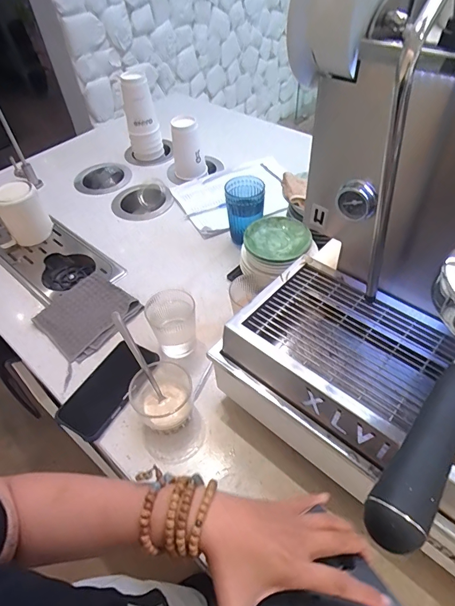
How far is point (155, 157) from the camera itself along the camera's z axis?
3.426 feet

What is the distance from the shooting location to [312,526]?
0.335 metres

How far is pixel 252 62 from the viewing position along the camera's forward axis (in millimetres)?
2136

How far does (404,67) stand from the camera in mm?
263

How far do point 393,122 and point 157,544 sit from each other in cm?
38.3

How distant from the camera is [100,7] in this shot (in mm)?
1599

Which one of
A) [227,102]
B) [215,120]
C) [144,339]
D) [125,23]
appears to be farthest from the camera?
[227,102]

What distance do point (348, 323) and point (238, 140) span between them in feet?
4.084

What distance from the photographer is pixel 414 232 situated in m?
0.461

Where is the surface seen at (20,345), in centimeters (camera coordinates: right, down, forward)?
(-35.6, 7.3, 66.0)

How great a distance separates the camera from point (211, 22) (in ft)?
6.164

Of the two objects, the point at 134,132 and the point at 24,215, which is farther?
the point at 134,132

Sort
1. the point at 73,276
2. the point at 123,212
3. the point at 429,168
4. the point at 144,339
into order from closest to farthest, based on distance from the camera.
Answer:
the point at 429,168
the point at 144,339
the point at 73,276
the point at 123,212

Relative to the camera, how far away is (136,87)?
92.7 centimetres

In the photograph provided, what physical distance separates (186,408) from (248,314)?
6.27 inches

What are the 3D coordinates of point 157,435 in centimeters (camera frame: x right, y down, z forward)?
(-10.0, 19.0, 54.8)

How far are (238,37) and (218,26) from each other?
0.135m

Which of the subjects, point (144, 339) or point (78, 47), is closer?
point (144, 339)

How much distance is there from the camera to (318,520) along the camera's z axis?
0.342m

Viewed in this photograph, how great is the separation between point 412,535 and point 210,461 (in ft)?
1.104

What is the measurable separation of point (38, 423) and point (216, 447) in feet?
4.006

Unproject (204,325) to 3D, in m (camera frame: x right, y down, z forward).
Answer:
(-0.041, 0.040, 0.684)

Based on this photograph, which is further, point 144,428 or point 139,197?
point 139,197
